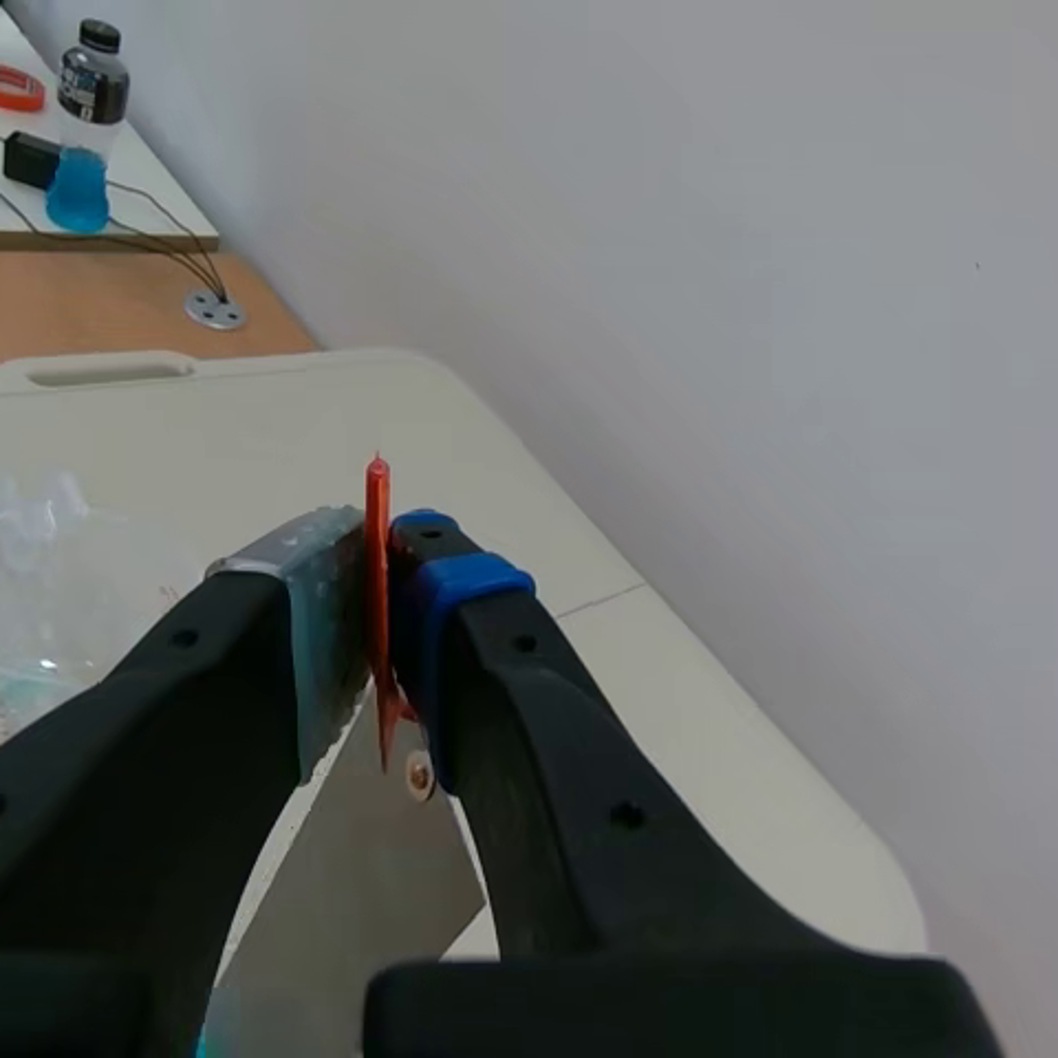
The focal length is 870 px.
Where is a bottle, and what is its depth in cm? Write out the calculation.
Location: (91, 93)
Edges: (63, 123), (118, 129)
Apparent size = √((118 − 63)² + (129 − 123)²) = 55 px
Actual size ≈ 5.8 cm
Depth = focal length × actual size ÷ apparent size = 870 × 5.8 ÷ 55 = 91.7 cm
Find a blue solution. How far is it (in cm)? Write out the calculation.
Location: (78, 199)
Edges: (78, 148), (78, 232)
Apparent size = 232 − 148 = 84 px
Actual size ≈ 9.2 cm
Depth = focal length × actual size ÷ apparent size = 870 × 9.2 ÷ 84 = 95.3 cm
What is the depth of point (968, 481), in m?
0.570
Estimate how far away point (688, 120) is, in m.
0.655
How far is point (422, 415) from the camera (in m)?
0.645
